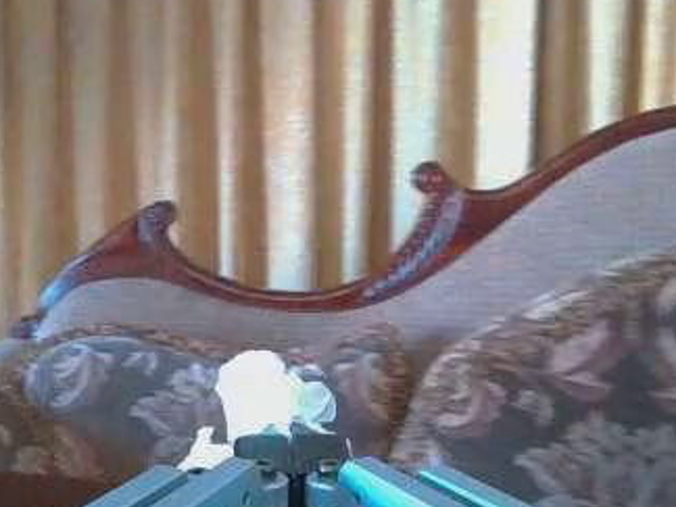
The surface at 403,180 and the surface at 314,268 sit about 0.33 m from each other.
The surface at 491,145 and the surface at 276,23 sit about 0.64 m from each other.
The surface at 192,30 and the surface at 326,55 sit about 0.37 m from each other.
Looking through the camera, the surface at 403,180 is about 2.17 m away.
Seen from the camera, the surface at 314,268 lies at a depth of 2.22 m.
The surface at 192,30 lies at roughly 2.18 m from the camera.
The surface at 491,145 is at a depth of 2.11 m.
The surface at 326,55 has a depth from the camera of 2.15 m.
